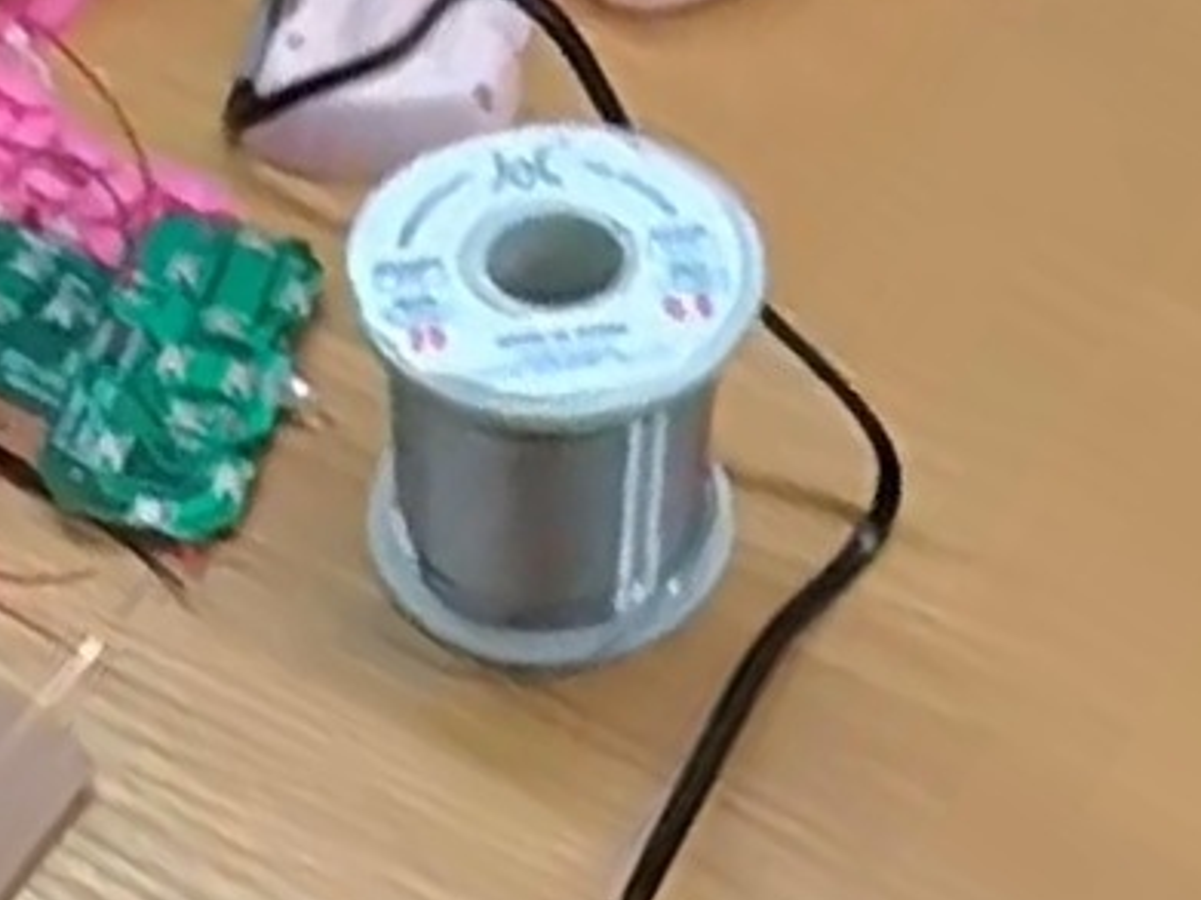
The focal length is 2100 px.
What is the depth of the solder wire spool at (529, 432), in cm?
34.4
